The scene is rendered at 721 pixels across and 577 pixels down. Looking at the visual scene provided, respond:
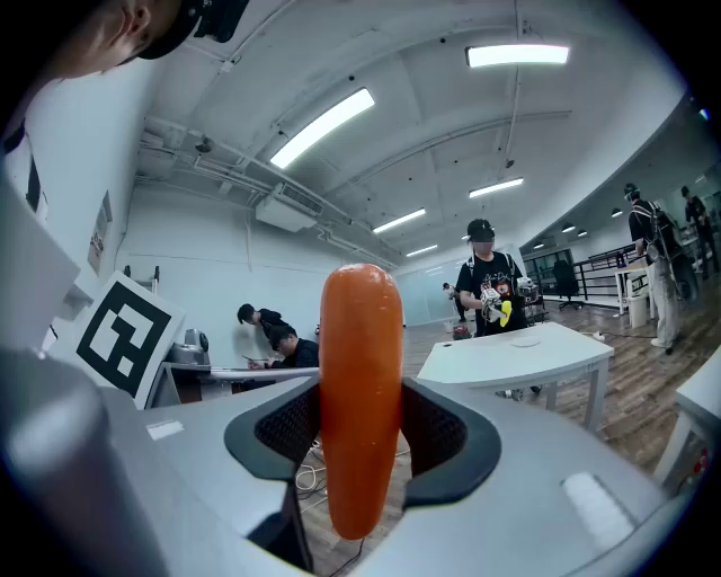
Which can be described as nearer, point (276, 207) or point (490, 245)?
point (490, 245)

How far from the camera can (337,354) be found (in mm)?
84

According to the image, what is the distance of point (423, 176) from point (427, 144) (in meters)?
0.98

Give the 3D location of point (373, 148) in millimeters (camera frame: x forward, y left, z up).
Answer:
(2052, -192, 2082)

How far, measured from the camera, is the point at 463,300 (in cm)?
110.1

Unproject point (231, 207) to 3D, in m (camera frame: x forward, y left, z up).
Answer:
(2.014, 1.895, 1.227)

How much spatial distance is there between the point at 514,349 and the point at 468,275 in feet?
2.03

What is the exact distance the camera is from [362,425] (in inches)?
3.09

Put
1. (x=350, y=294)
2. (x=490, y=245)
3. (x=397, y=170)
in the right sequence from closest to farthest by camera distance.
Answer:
(x=350, y=294), (x=490, y=245), (x=397, y=170)

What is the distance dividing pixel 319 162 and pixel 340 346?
2.88m

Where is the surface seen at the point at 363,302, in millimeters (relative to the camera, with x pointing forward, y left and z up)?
(83, -1, -6)

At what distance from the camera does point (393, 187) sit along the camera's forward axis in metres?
3.17

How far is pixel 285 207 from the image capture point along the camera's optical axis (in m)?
2.14

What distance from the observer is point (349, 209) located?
11.961 feet

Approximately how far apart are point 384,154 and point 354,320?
3.02m

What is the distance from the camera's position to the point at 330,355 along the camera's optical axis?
0.283ft

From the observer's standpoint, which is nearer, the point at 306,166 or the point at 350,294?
the point at 350,294

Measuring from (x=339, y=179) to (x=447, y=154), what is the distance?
6.576 ft

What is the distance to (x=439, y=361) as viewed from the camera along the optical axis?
835mm

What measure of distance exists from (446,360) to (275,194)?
257.6cm

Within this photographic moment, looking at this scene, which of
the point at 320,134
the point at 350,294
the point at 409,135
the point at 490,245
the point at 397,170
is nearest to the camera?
the point at 350,294

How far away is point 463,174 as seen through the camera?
9.462 feet

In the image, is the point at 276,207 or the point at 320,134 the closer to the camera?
the point at 320,134
